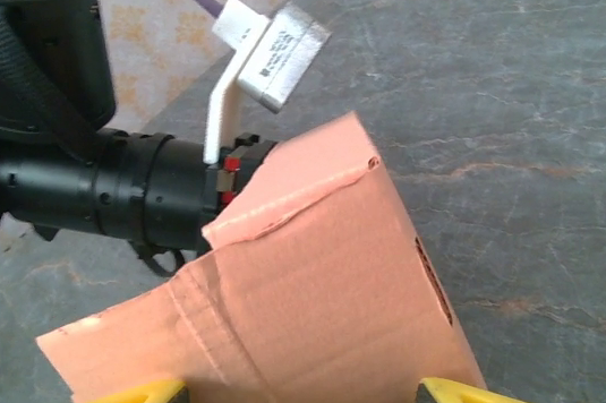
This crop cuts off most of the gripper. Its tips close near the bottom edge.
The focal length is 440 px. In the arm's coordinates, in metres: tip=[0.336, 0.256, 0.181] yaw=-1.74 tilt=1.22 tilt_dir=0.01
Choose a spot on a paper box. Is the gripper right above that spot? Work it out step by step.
Paper box: at (318, 293)
Spot straight below the gripper: (302, 399)
Offset right in the image: about 0.013 m
Offset up in the image: about 0.012 m
Image right, in the arm's axes = (cos(yaw), sin(yaw)) = (cos(-1.74), sin(-1.74)) = (-0.168, -0.986)
Image up, in the arm's axes = (-sin(yaw), cos(yaw)) = (0.986, -0.168)
Move = offset right * image right + offset up * image up = 0.013 * (-0.168, -0.986) + 0.012 * (0.986, -0.168) = (0.010, -0.015) m
Goal = tip + move = (0.336, 0.256) + (0.010, -0.015) = (0.346, 0.241) m
Length of the move = sqrt(0.010^2 + (-0.015)^2) = 0.018 m
Lined up (within 0.02 m)? 0.018 < 0.02, so yes
